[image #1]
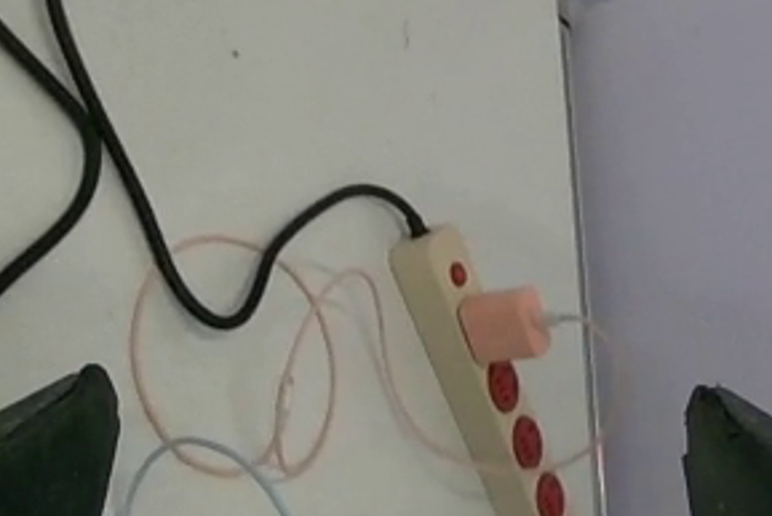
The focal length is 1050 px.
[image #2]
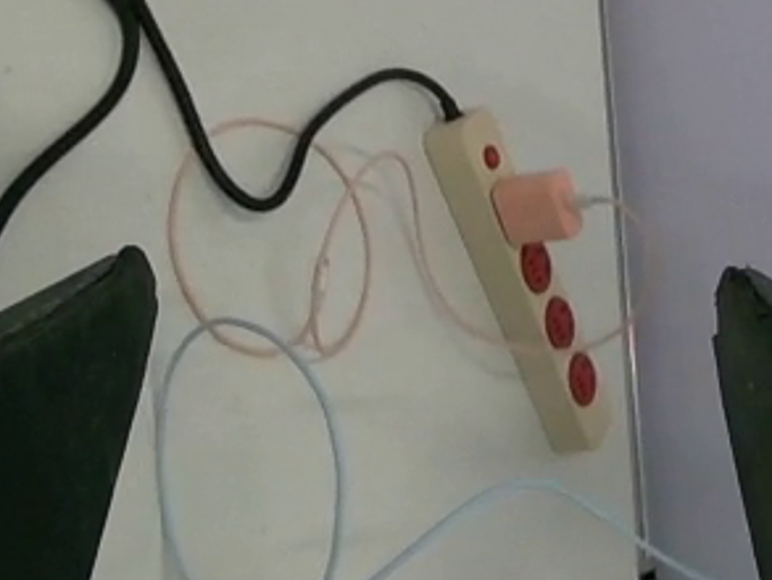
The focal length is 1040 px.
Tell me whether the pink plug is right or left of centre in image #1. right
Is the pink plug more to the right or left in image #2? right
